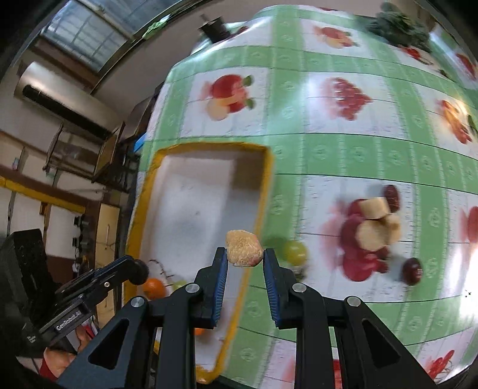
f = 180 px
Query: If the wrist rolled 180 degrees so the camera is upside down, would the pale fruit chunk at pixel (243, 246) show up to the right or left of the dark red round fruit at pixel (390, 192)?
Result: right
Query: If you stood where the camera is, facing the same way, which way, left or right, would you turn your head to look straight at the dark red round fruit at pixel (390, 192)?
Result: right
